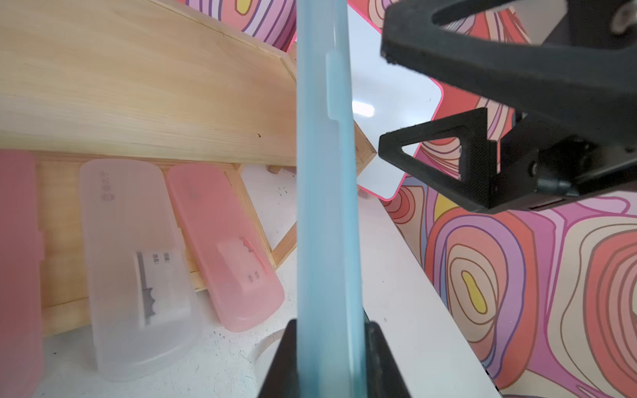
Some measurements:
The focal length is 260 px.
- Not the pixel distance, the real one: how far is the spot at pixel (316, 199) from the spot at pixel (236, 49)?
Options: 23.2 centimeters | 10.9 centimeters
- 23.2 centimeters
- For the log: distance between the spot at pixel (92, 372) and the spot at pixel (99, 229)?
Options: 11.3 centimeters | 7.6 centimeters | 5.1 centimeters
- 11.3 centimeters
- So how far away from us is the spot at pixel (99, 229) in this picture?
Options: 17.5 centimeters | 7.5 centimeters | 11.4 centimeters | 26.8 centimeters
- 26.8 centimeters
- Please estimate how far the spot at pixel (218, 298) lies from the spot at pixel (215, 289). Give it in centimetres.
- 0.9 centimeters
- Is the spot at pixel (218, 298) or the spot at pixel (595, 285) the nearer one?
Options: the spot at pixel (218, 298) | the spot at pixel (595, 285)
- the spot at pixel (218, 298)
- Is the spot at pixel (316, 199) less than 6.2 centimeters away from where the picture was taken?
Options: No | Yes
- No
